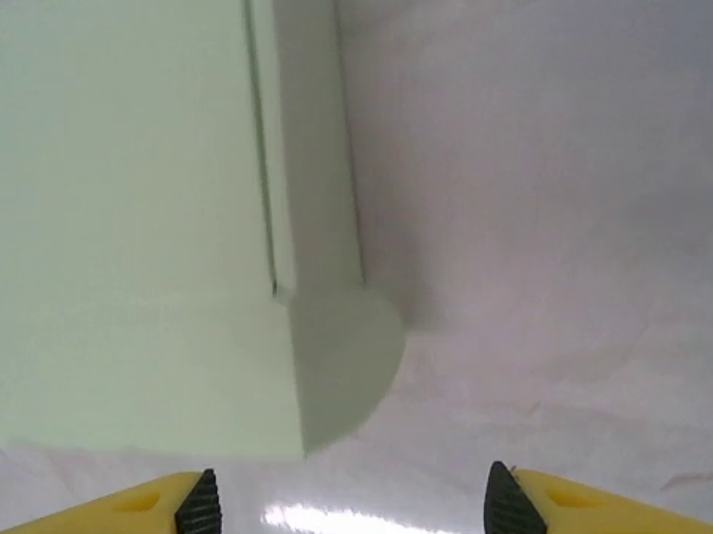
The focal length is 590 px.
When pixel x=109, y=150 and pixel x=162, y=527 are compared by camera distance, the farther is pixel x=109, y=150.
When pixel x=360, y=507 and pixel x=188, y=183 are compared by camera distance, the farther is pixel x=360, y=507.
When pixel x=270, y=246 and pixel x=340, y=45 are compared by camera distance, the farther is pixel x=340, y=45.
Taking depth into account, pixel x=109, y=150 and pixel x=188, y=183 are 31mm apart.
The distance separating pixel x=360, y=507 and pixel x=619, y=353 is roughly 89mm.
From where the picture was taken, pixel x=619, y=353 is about 145mm away.
